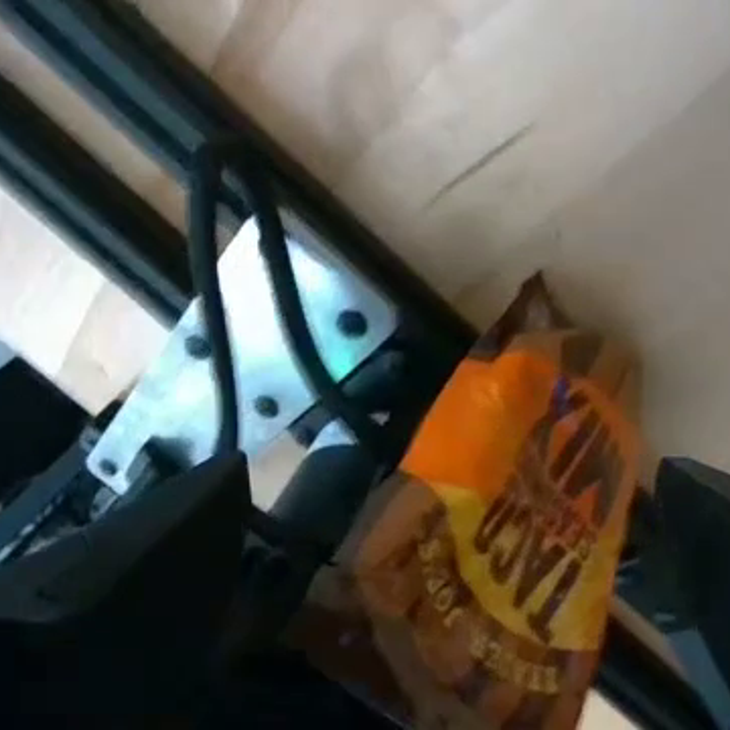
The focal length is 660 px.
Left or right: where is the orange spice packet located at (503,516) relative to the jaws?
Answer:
right
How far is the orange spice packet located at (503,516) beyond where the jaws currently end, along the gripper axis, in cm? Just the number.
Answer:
2.5
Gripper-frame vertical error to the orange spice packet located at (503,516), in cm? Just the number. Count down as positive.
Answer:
2.1
